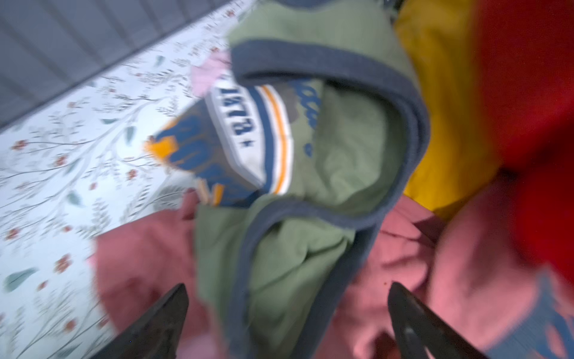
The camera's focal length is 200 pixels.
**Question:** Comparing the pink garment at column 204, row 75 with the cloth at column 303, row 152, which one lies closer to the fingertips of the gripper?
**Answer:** the cloth

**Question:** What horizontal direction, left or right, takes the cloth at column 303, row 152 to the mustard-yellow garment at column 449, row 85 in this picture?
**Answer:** right

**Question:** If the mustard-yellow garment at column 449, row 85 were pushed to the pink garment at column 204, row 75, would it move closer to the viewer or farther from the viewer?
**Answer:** farther

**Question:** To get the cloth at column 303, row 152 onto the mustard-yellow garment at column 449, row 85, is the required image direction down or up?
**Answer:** up

